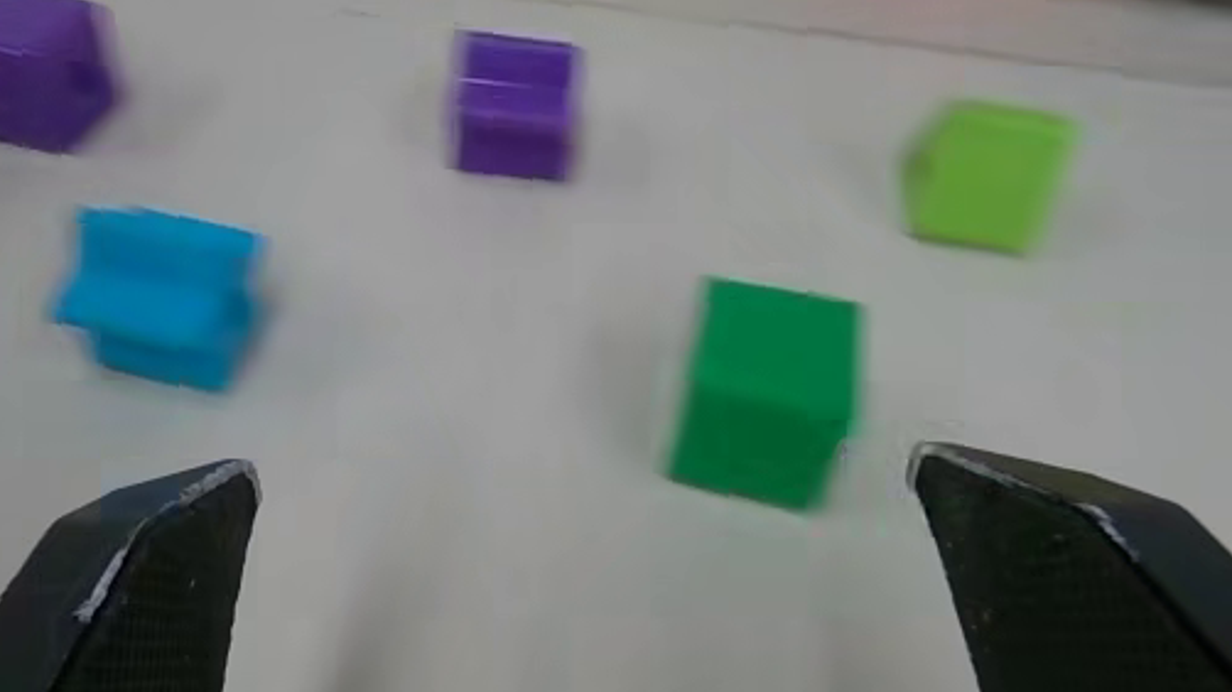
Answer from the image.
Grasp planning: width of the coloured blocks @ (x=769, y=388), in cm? 2.8 centimetres.
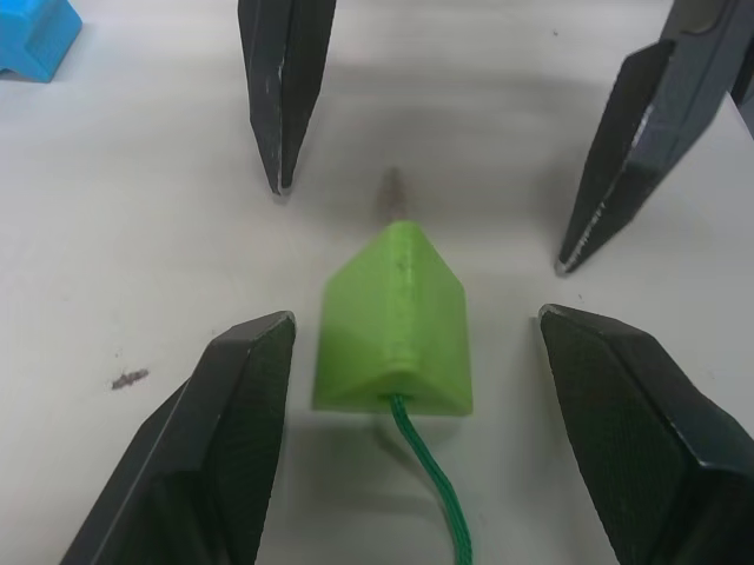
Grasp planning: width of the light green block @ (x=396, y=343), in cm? 3.1 centimetres.
